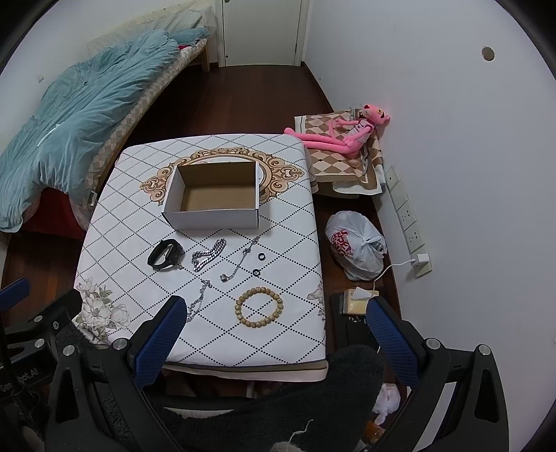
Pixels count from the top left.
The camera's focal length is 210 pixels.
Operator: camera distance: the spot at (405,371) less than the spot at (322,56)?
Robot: yep
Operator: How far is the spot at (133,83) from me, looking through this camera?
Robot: 24.1 inches
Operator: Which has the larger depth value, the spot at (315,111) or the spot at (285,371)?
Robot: the spot at (315,111)
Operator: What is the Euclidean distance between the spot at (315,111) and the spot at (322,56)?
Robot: 22.6 inches
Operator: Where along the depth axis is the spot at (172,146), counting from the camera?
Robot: 21.1 inches
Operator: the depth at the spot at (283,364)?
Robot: 12.6 inches
